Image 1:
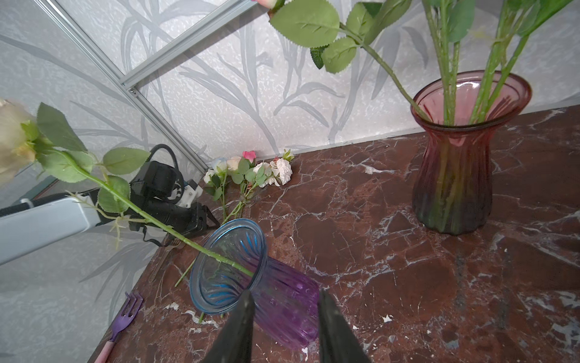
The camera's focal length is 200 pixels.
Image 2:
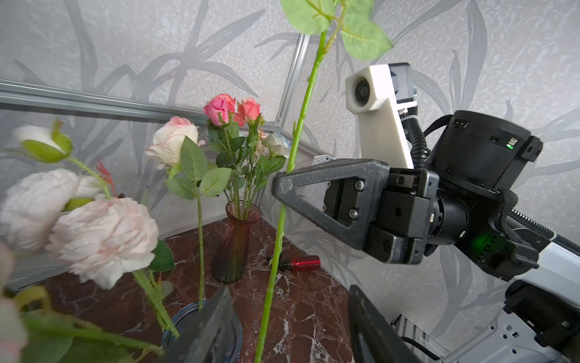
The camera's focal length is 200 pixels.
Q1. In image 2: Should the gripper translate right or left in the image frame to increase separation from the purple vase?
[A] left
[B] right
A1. B

